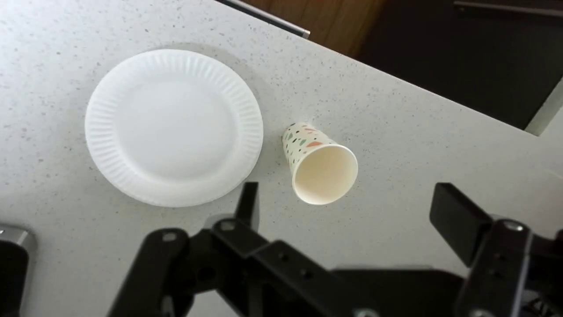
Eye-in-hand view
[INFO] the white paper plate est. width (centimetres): 22
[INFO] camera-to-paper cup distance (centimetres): 43
